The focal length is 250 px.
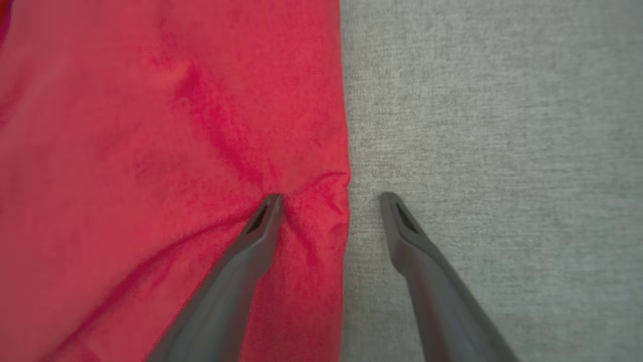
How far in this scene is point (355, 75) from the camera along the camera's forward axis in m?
0.102

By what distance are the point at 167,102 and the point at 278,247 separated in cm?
8.1

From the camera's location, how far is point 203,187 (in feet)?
0.344

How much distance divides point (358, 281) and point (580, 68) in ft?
0.394

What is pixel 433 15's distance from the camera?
10.1cm

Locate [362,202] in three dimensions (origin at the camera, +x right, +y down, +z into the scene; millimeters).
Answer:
(17, 9, 97)

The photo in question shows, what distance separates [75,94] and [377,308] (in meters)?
0.169

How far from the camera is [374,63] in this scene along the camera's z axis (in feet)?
0.332

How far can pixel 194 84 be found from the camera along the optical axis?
0.110 m

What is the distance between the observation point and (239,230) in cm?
10.1

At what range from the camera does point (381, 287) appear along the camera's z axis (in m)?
0.095

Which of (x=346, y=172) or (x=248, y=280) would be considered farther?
(x=346, y=172)

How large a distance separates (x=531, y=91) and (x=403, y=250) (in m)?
0.080

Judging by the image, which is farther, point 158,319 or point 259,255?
point 158,319

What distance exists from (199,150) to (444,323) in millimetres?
107

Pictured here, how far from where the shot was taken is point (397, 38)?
10.1cm

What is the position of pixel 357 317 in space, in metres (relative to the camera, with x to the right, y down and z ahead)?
(0.015, 0.053, 0.096)

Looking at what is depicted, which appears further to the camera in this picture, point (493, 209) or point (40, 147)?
point (40, 147)

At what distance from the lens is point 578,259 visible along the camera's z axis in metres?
0.087

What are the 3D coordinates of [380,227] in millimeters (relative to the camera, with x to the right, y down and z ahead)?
(23, 18, 96)
